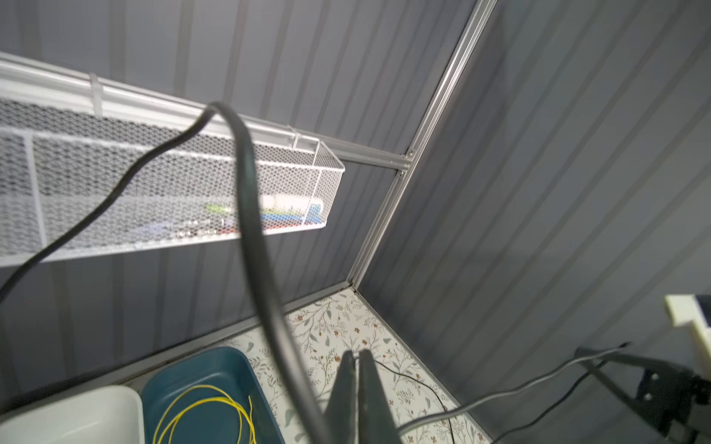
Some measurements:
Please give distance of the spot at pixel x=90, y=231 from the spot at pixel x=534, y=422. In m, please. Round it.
0.90 meters.

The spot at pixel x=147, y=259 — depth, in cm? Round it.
40 centimeters.

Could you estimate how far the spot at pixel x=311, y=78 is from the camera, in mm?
420 millimeters.

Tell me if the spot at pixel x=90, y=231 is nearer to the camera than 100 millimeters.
No.

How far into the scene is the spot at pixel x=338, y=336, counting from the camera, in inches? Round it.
28 inches.

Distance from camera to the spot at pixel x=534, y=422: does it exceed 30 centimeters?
Yes.

